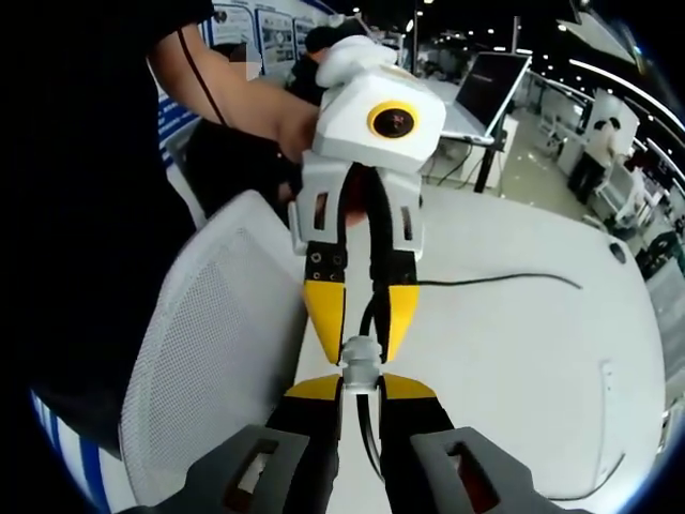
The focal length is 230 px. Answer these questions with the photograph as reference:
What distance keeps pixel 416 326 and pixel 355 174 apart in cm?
22.5

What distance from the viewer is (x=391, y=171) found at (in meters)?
0.151

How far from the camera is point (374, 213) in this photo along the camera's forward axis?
0.517 ft

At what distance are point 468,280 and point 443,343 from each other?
0.123 m

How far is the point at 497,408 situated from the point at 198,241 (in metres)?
0.432

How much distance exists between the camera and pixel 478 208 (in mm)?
458

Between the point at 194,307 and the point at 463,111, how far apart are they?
741mm

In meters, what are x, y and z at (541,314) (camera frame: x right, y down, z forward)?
(0.335, 0.085, 0.293)

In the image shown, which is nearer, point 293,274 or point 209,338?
point 209,338

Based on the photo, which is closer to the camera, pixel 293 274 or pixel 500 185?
pixel 293 274

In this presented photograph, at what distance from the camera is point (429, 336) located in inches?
11.50

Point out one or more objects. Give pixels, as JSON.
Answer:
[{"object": "cable", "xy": [364, 414]}]

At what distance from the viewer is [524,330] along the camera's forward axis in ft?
0.920

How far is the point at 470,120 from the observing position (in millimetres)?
431

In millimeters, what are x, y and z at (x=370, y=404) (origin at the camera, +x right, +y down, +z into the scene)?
(23, 170, 243)

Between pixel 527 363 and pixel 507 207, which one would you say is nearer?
pixel 527 363

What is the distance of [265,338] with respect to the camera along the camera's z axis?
11.27 inches

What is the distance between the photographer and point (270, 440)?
48mm
